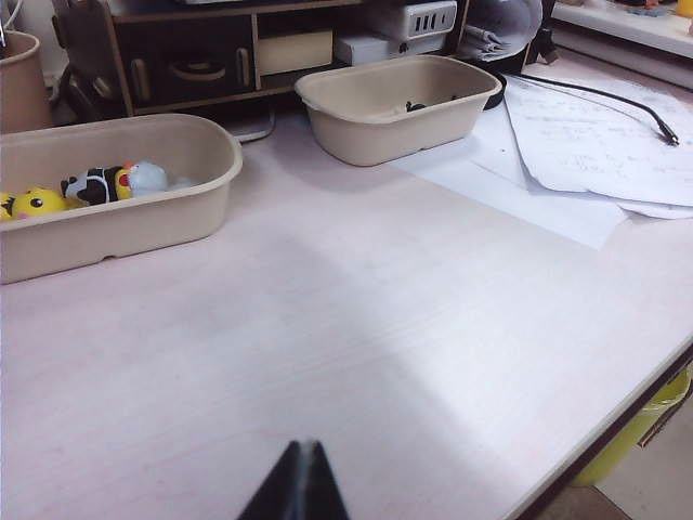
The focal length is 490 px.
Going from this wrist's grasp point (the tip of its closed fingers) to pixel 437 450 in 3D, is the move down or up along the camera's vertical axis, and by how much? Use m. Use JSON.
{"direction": "down", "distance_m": 0.047}

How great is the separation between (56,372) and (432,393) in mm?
184

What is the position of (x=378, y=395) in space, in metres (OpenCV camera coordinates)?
(0.011, 0.066, 0.240)

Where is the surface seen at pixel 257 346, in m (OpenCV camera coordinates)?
(-0.052, 0.045, 0.260)

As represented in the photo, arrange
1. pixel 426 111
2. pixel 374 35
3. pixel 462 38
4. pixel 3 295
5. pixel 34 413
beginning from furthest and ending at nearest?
pixel 462 38, pixel 374 35, pixel 426 111, pixel 3 295, pixel 34 413

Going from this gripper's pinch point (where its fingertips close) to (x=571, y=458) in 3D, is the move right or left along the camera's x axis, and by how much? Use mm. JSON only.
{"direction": "right", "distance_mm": 107}

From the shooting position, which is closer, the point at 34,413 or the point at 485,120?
the point at 34,413

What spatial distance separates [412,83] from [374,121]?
0.151 m

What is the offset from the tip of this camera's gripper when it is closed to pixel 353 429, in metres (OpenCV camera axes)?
(0.008, 0.039, 0.131)

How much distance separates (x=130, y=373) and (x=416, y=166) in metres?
0.280

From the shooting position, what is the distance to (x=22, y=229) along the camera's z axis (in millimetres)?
255

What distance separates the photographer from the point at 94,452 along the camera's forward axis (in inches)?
8.28

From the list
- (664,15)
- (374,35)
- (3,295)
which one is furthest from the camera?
(664,15)

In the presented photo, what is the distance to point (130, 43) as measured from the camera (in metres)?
0.339

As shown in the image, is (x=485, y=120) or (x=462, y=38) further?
(x=462, y=38)

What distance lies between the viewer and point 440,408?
237 mm

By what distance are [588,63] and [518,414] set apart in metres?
0.610

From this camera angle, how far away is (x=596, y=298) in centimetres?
30.5

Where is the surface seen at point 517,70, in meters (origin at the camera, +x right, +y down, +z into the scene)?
(0.202, -0.239, 0.619)

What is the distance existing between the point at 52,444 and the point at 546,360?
24.0 centimetres

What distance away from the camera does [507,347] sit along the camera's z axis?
270mm

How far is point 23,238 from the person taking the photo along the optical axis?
0.261 metres

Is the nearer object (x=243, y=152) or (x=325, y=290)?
(x=325, y=290)

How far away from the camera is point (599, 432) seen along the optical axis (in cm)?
23.6

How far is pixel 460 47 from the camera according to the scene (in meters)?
0.538

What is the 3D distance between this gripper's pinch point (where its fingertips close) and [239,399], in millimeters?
150

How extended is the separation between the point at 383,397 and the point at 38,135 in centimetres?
28.0
